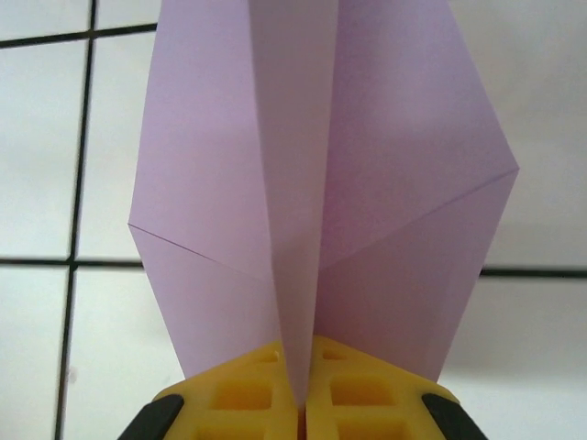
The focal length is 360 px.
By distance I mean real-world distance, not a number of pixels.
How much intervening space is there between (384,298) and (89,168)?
0.130m

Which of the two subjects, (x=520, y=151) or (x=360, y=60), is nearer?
(x=360, y=60)

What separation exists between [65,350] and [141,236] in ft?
0.232

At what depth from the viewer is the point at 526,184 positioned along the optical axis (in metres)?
0.119

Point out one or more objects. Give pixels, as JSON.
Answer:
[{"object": "paper plane", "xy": [321, 183]}]

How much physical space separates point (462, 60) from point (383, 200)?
0.041 m

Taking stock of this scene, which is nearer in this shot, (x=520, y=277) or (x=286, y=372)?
(x=286, y=372)

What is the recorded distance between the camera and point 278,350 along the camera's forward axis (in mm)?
81

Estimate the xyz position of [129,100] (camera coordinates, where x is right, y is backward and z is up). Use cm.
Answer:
(-6.8, -15.0, 5.2)

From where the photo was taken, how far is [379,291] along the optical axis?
0.093 m

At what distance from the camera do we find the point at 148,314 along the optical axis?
5.45 inches

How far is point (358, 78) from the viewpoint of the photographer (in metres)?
0.088

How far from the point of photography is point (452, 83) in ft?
0.298

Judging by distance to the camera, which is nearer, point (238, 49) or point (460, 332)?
point (238, 49)

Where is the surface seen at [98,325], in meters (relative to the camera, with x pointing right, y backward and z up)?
(-0.077, -0.142, -0.040)

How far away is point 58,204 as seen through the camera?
0.151m

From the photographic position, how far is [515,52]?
4.88 inches

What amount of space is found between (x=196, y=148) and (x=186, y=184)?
1.0cm
